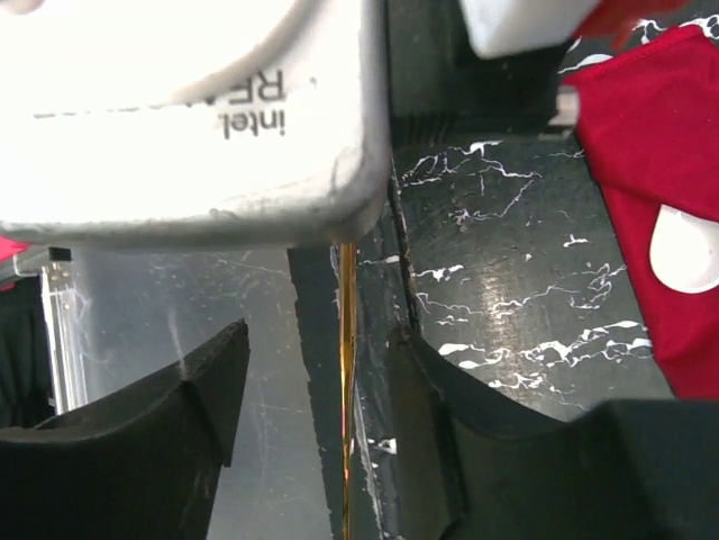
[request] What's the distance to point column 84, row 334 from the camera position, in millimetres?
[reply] 665
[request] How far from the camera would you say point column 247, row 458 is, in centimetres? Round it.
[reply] 52
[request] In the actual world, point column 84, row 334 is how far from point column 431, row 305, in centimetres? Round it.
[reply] 51
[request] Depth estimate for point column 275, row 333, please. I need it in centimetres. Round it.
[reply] 50
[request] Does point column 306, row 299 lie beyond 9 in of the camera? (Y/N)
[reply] Y
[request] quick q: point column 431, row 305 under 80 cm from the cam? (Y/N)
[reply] Y
